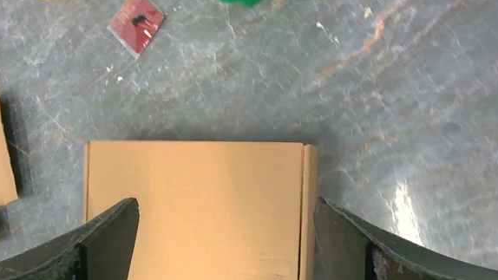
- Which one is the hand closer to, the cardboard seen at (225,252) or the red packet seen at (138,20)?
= cardboard
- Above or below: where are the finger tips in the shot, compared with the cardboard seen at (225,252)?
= above
